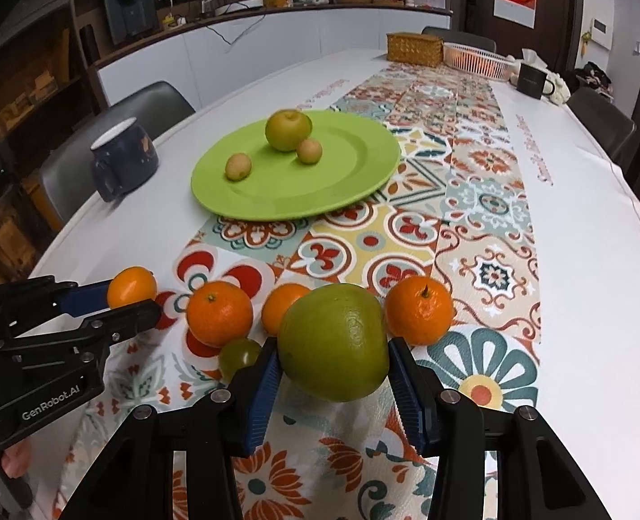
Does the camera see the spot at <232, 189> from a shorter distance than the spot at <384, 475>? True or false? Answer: false
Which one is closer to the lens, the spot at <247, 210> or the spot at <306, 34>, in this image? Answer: the spot at <247, 210>
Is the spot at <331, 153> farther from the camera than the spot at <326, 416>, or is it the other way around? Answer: the spot at <331, 153>
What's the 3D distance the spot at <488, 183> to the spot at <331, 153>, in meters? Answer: 0.173 m
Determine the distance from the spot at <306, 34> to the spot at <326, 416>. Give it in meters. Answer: 1.984 m
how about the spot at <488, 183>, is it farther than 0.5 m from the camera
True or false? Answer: false
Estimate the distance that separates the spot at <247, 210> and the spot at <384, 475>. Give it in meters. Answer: 0.206 m
